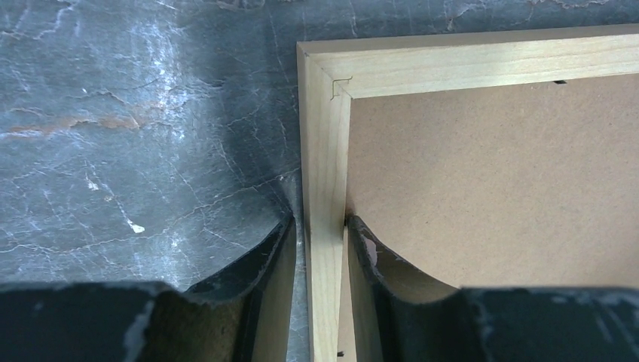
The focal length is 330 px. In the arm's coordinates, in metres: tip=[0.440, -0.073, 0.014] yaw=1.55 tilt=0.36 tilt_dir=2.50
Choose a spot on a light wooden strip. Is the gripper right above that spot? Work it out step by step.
Light wooden strip: at (325, 105)
Spot straight below the gripper: (320, 222)
Error right in the image ≈ 0.001 m
Error up in the image ≈ 0.058 m
Image right, in the arm's axes = (cos(yaw), sin(yaw)) = (cos(1.55), sin(1.55)) = (0.021, 1.000)
Image up, in the arm's axes = (-sin(yaw), cos(yaw)) = (-1.000, 0.021)
Move = error right × image right + error up × image up = 0.001 × (0.021, 1.000) + 0.058 × (-1.000, 0.021) = (-0.058, 0.002) m
Target = tip + move = (0.440, -0.073) + (-0.058, 0.002) = (0.382, -0.071) m
Distance to move = √((-0.058)² + 0.002²) = 0.058 m
Lined up (within 0.02 m)? 0.058 ≥ 0.02, so no
